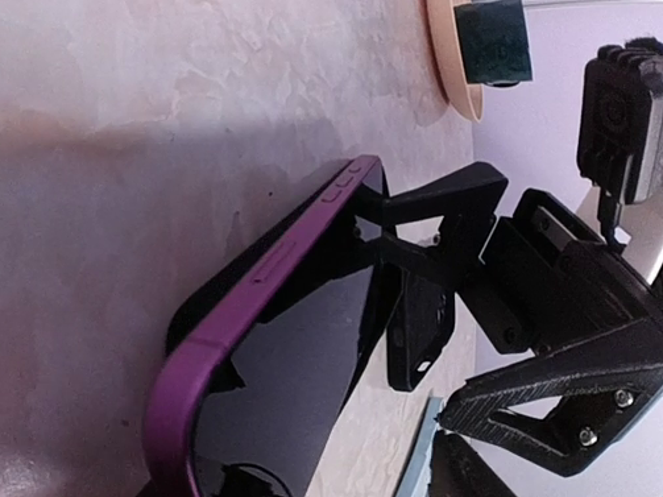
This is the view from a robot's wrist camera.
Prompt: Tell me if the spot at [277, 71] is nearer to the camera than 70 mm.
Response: No

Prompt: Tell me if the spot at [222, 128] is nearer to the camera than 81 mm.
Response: No

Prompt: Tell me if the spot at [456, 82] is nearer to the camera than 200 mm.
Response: No

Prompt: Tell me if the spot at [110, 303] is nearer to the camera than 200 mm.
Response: Yes

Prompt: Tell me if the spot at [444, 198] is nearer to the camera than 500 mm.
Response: Yes

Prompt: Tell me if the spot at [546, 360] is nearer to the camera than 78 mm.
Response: No

